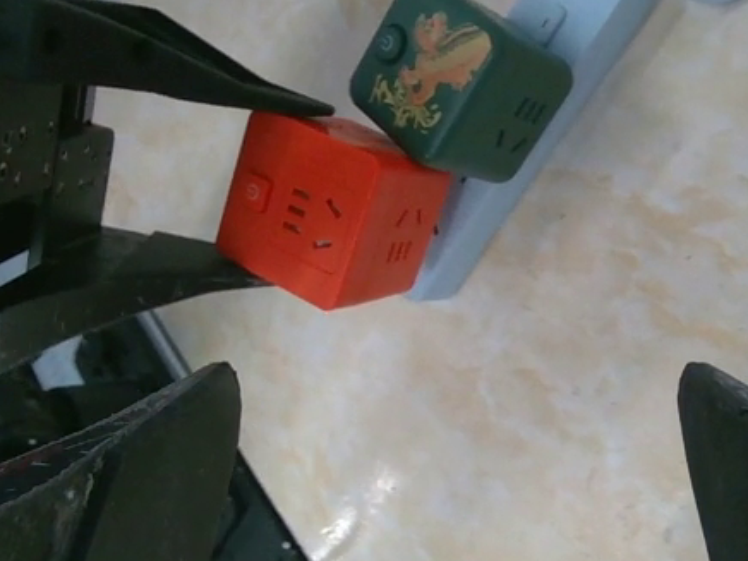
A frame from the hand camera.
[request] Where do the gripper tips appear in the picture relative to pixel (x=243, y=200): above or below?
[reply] The gripper tips appear below pixel (x=243, y=200) in the picture.
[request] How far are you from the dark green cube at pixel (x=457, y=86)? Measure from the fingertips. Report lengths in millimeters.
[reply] About 139 mm straight-line.
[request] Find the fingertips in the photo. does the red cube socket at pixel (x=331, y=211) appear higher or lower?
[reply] The red cube socket at pixel (x=331, y=211) is higher in the photo.
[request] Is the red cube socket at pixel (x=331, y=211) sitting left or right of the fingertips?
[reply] Left, judging by the image.
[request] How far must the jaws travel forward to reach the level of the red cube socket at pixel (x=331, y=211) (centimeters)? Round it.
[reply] That'd be 10 cm.
